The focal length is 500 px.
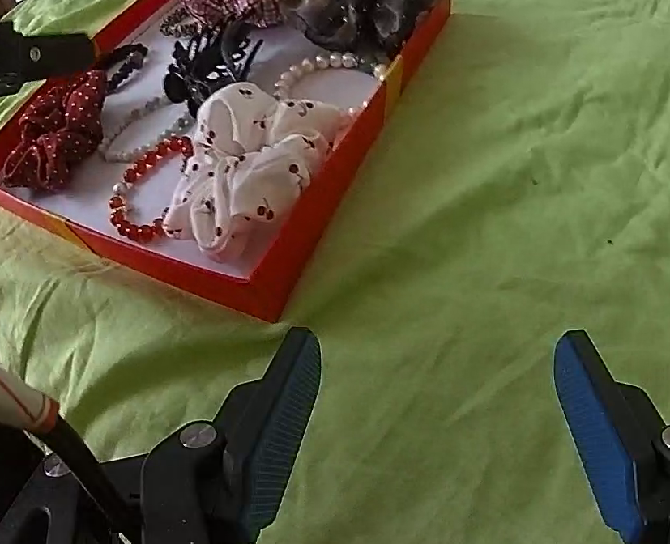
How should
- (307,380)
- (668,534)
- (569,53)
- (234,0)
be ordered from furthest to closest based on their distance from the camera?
(234,0) → (569,53) → (307,380) → (668,534)

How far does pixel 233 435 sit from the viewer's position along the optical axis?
8.1cm

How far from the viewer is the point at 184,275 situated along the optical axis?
20.0 centimetres

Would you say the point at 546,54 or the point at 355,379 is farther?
the point at 546,54

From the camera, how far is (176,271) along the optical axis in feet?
0.657

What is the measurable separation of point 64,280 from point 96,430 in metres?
0.073

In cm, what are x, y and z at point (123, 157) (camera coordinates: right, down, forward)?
(-12.9, -6.3, 27.3)

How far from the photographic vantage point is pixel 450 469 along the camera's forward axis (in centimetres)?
15.7

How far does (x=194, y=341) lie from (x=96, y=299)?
0.191ft

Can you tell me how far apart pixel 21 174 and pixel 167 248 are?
0.136 meters

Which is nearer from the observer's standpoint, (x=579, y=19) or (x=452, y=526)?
(x=452, y=526)

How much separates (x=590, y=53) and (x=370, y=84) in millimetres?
141

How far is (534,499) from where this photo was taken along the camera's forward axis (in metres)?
0.144

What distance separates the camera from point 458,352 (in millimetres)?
178

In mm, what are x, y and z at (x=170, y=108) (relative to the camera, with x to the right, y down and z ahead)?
(-108, -99, 294)

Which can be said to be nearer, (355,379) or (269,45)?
(355,379)

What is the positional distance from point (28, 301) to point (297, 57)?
22.1cm

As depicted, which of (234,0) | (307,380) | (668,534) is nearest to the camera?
(668,534)

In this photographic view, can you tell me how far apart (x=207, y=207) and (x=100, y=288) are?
0.228ft

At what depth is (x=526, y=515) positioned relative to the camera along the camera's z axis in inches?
5.59

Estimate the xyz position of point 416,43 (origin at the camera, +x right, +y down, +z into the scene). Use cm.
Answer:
(4.4, -13.2, 26.5)

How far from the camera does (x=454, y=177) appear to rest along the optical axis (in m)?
0.226

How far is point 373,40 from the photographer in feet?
0.906
